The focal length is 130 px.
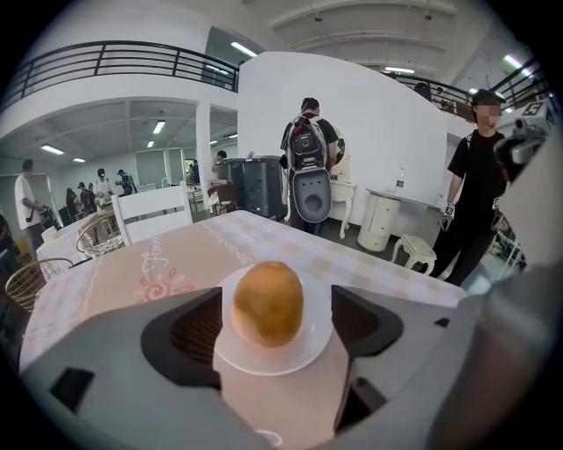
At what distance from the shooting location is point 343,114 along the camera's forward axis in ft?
5.280

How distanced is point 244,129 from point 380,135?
278.2 centimetres

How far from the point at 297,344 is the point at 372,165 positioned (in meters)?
2.295

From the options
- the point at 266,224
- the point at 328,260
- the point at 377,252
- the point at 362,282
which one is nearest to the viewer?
the point at 362,282

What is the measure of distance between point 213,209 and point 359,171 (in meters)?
2.394

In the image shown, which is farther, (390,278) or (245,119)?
(245,119)

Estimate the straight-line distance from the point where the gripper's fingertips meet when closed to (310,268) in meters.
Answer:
0.128

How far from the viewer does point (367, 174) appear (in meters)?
1.754

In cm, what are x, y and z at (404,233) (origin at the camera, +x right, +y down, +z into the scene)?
(184.4, 13.7, 157.4)

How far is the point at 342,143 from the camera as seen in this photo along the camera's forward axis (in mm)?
1773

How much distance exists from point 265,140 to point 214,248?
112.88 inches

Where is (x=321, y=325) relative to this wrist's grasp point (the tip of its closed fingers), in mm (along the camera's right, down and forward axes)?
(39, 67, 21)

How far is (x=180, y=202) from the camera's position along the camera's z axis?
0.556 meters

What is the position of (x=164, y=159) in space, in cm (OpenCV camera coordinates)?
(-570.2, -315.7, 481.1)

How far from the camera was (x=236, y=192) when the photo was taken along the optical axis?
6.325 feet

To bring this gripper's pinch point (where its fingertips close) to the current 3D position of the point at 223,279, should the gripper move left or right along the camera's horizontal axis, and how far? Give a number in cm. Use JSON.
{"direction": "left", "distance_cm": 10.2}

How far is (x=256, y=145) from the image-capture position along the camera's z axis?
2.653 metres

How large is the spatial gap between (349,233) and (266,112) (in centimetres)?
282.1

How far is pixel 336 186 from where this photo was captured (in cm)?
167.3

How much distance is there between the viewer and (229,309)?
0.144m

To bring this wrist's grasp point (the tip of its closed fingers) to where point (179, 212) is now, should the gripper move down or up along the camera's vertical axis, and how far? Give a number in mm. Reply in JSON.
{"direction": "up", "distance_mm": 113}

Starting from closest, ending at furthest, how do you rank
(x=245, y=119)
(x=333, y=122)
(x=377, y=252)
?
(x=377, y=252) < (x=333, y=122) < (x=245, y=119)

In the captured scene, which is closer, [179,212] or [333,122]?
[179,212]

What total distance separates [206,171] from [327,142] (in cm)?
257.7

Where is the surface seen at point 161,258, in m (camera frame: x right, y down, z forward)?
(-0.257, 0.074, 0.222)

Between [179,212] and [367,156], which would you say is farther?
[367,156]

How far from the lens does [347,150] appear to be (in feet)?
5.876
